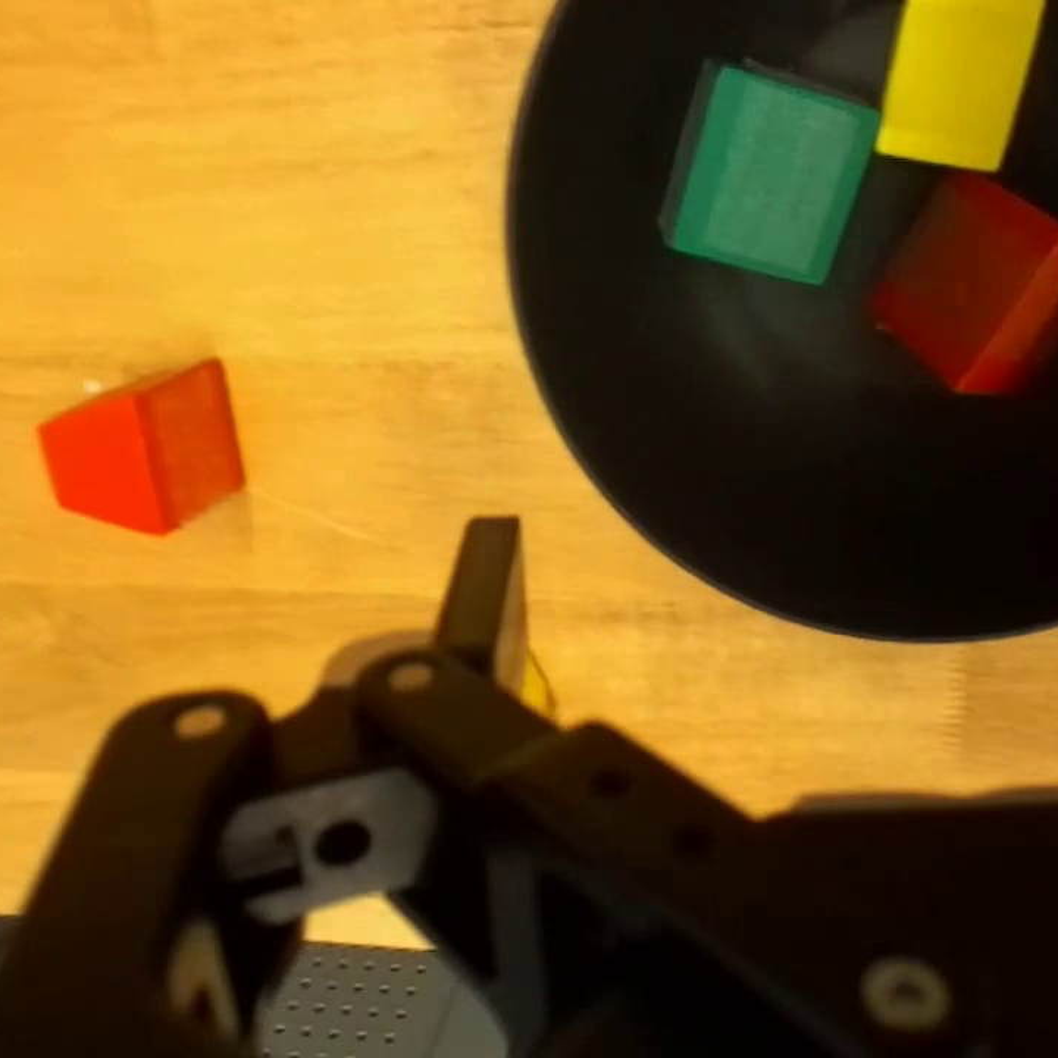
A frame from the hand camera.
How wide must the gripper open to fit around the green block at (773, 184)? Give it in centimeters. approximately 4.1 centimeters
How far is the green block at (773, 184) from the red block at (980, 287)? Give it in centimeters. approximately 5.3 centimeters
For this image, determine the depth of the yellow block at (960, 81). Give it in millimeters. approximately 229 millimeters
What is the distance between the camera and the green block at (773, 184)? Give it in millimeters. approximately 241 millimeters
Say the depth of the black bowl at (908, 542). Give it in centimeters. approximately 25.3 centimeters
